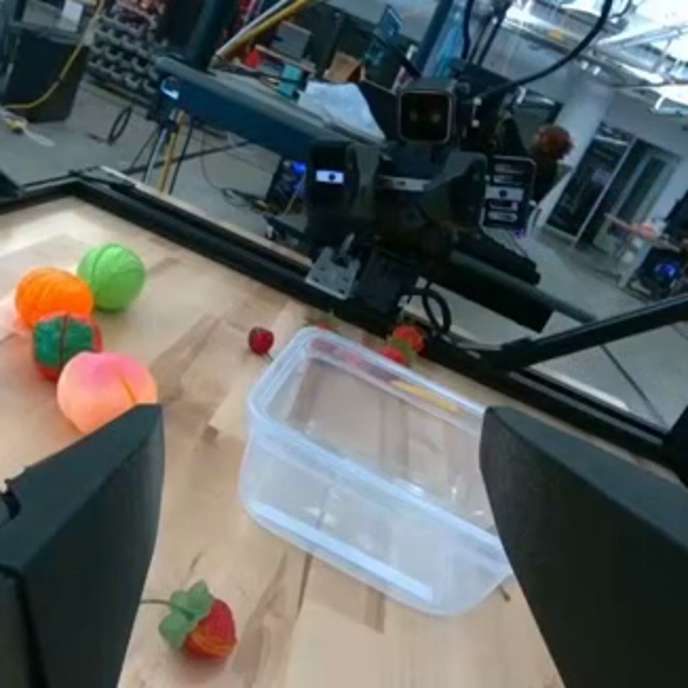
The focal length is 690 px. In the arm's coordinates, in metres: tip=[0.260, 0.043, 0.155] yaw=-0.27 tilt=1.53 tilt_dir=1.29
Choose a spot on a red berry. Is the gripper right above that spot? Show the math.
Red berry: at (260, 336)
Where the gripper would land: below the picture
Offset right in the picture ~ 0.034 m
Offset up in the picture ~ 0.328 m
Picture right, in the arm's axes = (cos(yaw), sin(yaw)) = (cos(-0.27), sin(-0.27)) = (0.964, -0.267)
Picture up, in the arm's axes = (-sin(yaw), cos(yaw)) = (0.267, 0.964)
Move = offset right * picture right + offset up * picture up = 0.034 * (0.964, -0.267) + 0.328 * (0.267, 0.964) = (0.120, 0.307) m
Goal = tip + move = (0.260, 0.043) + (0.120, 0.307) = (0.380, 0.350) m
Length of the move = sqrt(0.120**2 + 0.307**2) = 0.330 m
Lined up (within 0.02 m)? 0.330 >= 0.02, so no
